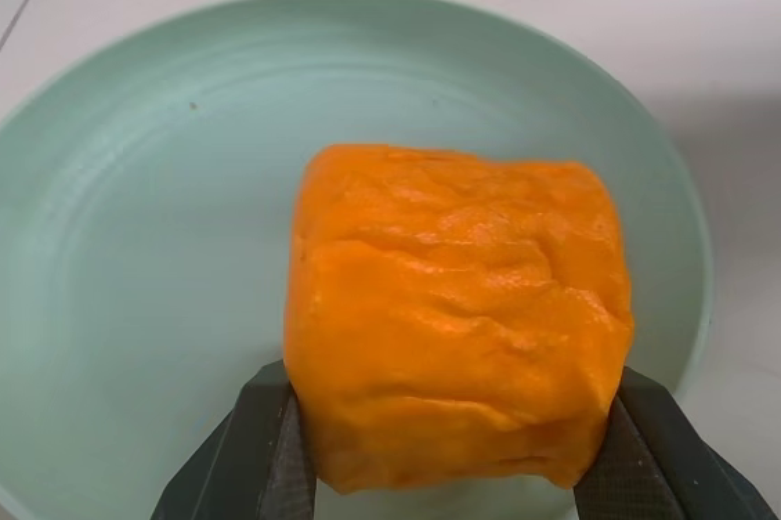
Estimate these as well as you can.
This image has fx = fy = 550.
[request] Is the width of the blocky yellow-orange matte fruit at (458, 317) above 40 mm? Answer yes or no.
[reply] Yes.
